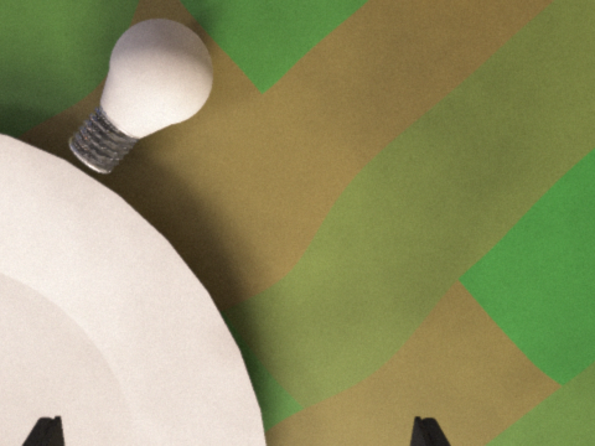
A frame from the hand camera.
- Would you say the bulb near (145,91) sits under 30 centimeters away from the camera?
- yes
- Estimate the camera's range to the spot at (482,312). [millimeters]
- 176 millimeters
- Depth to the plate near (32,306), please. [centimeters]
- 19.3 centimeters
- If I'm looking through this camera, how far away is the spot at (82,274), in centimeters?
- 18.2 centimeters
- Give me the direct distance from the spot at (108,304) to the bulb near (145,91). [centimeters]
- 7.8 centimeters
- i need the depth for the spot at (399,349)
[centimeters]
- 18.2 centimeters
